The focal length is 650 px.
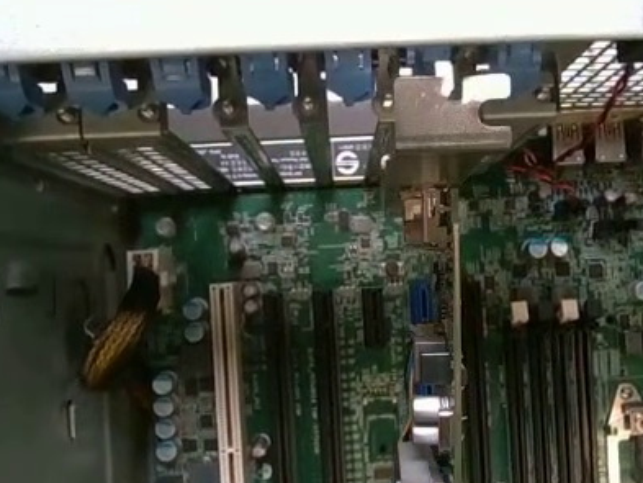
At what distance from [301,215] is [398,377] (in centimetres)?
8.0

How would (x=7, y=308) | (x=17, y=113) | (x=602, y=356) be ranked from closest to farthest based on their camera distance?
1. (x=17, y=113)
2. (x=7, y=308)
3. (x=602, y=356)

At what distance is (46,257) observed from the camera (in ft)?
0.69

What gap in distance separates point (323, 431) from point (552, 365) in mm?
101

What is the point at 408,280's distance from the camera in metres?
0.27

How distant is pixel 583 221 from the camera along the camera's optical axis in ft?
0.89

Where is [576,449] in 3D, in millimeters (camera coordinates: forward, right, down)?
(264, 110, 89)

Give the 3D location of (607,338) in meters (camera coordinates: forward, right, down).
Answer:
(0.268, 0.124, 0.042)

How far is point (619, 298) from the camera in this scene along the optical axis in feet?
0.88

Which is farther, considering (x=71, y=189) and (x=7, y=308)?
(x=71, y=189)

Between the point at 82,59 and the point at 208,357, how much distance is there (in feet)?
0.54

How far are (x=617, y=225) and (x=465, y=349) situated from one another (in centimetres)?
8.4

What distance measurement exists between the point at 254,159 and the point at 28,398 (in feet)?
0.32

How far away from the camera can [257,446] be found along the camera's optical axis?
0.865ft

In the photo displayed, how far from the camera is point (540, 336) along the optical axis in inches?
10.45

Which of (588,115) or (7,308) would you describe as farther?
(588,115)

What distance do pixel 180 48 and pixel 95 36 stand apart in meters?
0.02

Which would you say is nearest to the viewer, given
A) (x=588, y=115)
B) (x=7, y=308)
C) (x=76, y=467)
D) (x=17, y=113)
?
(x=17, y=113)

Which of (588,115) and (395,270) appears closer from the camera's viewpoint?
(588,115)

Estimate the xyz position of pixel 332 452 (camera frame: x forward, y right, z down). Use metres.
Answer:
(0.259, 0.005, 0.086)

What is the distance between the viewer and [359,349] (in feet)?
0.89

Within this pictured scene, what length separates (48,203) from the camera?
21.2 cm

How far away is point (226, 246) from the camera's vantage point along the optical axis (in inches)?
10.88
